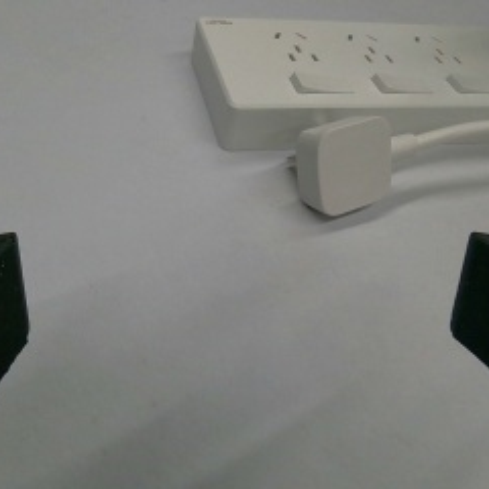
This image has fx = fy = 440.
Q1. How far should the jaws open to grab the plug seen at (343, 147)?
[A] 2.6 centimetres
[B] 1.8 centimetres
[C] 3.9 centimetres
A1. [C]

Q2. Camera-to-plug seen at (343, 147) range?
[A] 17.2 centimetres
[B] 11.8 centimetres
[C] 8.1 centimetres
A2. [A]

